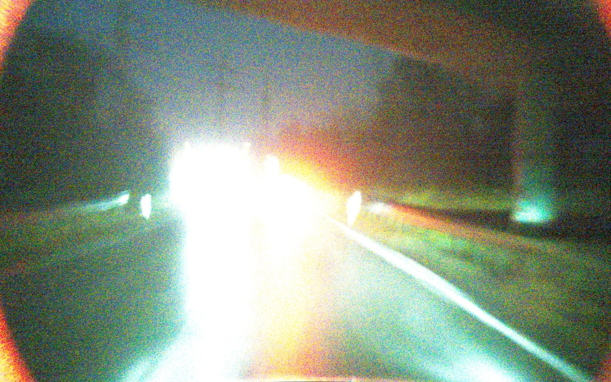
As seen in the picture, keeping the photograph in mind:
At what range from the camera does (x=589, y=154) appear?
74.4 feet

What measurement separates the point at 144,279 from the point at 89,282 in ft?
2.79

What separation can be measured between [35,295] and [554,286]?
310 inches

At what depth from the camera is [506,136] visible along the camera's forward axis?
24.5m

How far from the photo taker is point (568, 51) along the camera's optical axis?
12314 mm

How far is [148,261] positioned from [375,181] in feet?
106

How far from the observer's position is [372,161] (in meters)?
41.8

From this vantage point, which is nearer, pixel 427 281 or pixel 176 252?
pixel 427 281

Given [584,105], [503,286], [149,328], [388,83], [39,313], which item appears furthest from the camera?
[388,83]

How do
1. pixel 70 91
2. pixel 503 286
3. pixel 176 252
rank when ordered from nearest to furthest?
pixel 503 286, pixel 176 252, pixel 70 91

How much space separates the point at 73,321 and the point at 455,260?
838 centimetres

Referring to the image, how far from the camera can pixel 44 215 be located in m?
19.2

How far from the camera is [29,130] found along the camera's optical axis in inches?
923

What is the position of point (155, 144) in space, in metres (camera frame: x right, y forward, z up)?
(-16.85, 55.76, 4.53)

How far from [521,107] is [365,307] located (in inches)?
371

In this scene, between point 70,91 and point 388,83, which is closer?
point 70,91

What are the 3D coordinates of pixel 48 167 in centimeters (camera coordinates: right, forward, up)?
(-1100, 2159, 83)

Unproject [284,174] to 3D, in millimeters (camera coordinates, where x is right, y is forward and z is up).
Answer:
(-3953, 78230, 1899)

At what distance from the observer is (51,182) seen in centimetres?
2076

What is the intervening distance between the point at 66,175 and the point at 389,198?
21.3m

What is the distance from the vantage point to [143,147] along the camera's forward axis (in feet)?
175

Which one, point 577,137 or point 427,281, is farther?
point 577,137

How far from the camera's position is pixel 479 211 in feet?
68.1
